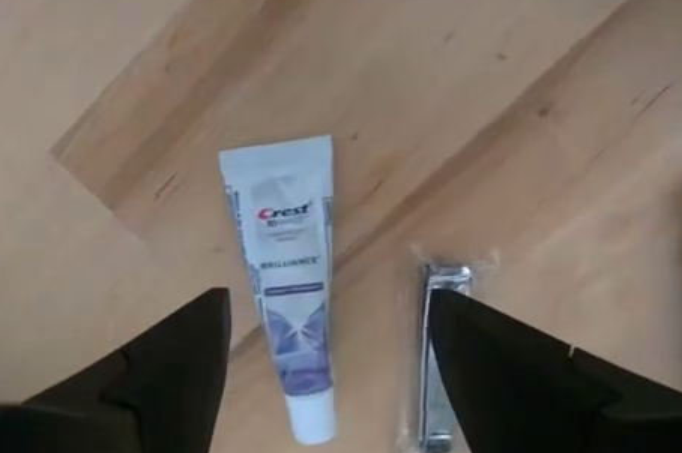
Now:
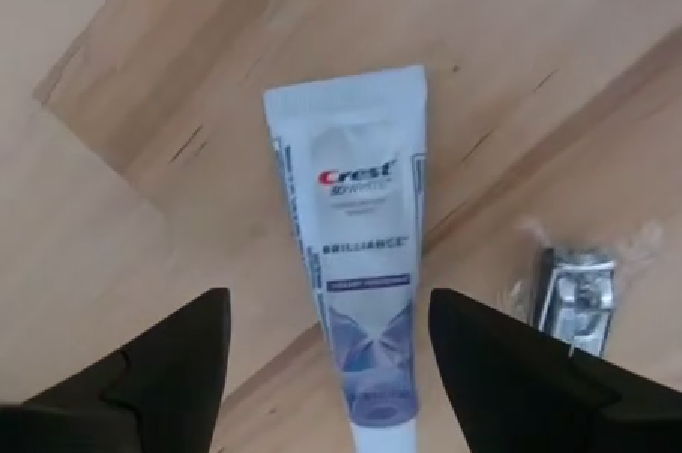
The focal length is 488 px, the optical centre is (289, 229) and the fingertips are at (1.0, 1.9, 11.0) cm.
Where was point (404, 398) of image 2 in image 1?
[322, 373]
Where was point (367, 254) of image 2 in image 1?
[292, 268]
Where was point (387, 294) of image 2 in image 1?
[307, 298]
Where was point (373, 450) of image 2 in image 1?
[301, 415]
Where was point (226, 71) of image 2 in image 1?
[191, 137]
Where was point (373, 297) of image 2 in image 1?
[297, 300]
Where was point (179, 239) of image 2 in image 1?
[154, 259]
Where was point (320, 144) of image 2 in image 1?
[259, 190]
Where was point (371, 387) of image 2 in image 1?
[298, 366]
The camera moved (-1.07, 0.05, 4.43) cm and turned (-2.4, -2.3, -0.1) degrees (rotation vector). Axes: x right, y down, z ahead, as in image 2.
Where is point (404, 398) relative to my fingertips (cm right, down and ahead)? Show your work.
Match in image 1: (322, 373)
Lens distortion: small
With the camera's turn undone = (322, 373) rotated by (2.4, 2.3, 0.1) degrees = (341, 352)
Disparity in x = 341 − 404 = -63 px
Pixels from centre = 341 − 289 = 52 px
Depth = (focal length × move right − pixels from centre × move ahead) ÷ disparity = (488 × (-1.07) − 52 × 4.43) ÷ (-63) = (-522.16 − 230.36) ÷ (-63) = -752.52 ÷ (-63) = 11.9 cm
Right of the camera = (x − centre x) × depth ÷ focal length = (404 − 289) × 11.9 ÷ 488 = 2.8 cm
Down from the camera = (y − centre y) × depth ÷ focal length = (398 − 229) × 11.9 ÷ 488 = 4.1 cm
From the fingertips = (right, down, depth) − fingertips = (2.8, 4.1, 11.9) − (1.0, 1.9, 11.0) = (1.8, 2.2, 0.9) cm
Between the fingers? no
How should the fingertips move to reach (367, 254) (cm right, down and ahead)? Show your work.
Match in image 1: (292, 268)
Lens distortion: small
With the camera's turn undone = (292, 268) rotated by (2.4, 2.3, 0.1) degrees = (312, 248)
Disparity in x = 312 − 367 = -55 px
Pixels from centre = 312 − 289 = 23 px
Depth = (focal length × move right − pixels from centre × move ahead) ÷ disparity = (488 × (-1.07) − 23 × 4.43) ÷ (-55) = (-522.16 − 101.89) ÷ (-55) = -624.05 ÷ (-55) = 11.3 cm
Right of the camera = (x − centre x) × depth ÷ focal length = (367 − 289) × 11.3 ÷ 488 = 1.8 cm
Down from the camera = (y − centre y) × depth ÷ focal length = (254 − 229) × 11.3 ÷ 488 = 0.6 cm
From the fingertips = (right, down, depth) − fingertips = (1.8, 0.6, 11.3) − (1.0, 1.9, 11.0) = (0.8, -1.3, 0.3) cm
Between the fingers? maybe
